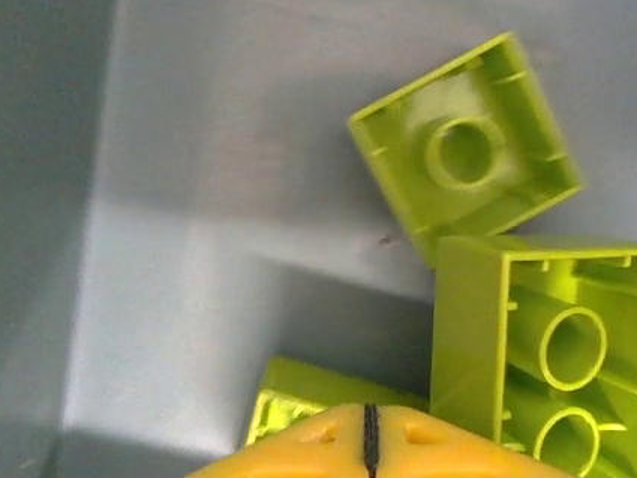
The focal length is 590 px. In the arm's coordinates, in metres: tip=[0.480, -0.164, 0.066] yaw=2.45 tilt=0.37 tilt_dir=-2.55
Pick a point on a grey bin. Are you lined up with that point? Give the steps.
Grey bin: at (141, 45)
Spot straight below the gripper: (351, 356)
Error right in the image ≈ -0.043 m
Error up in the image ≈ 0.067 m
Image right, in the arm's axes = (cos(yaw), sin(yaw)) = (cos(2.45), sin(2.45)) = (-0.770, 0.638)
Image up, in the arm's axes = (-sin(yaw), cos(yaw)) = (-0.638, -0.770)
Move = error right * image right + error up * image up = -0.043 * (-0.770, 0.638) + 0.067 * (-0.638, -0.770) = (-0.010, -0.079) m
Goal = tip + move = (0.480, -0.164) + (-0.010, -0.079) = (0.470, -0.243) m
Distance to move = sqrt((-0.010)^2 + (-0.079)^2) = 0.080 m
Lined up (within 0.02 m)? 0.080 >= 0.02, so no
